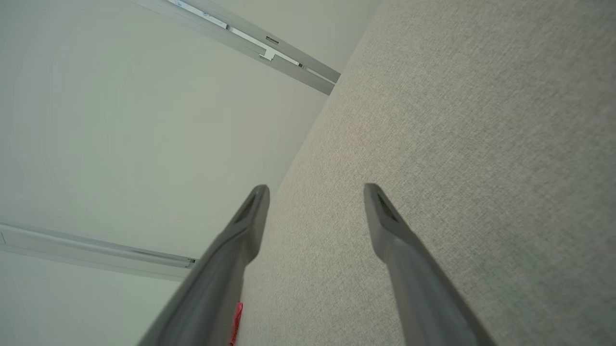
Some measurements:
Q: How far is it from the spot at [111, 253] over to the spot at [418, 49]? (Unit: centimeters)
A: Close to 136.6cm.
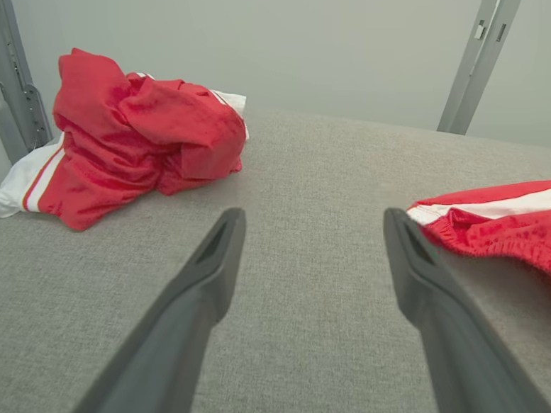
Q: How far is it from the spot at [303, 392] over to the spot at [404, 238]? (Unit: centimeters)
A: Close to 14.4cm.
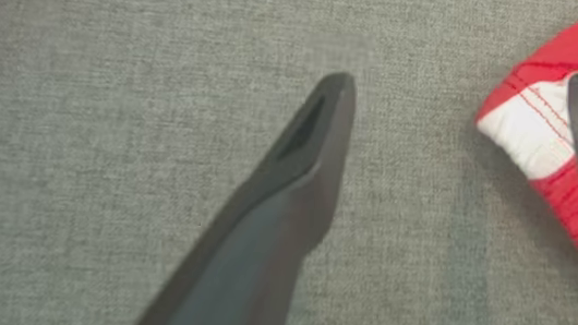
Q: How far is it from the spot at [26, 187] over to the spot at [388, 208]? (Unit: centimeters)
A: Close to 9.6cm.
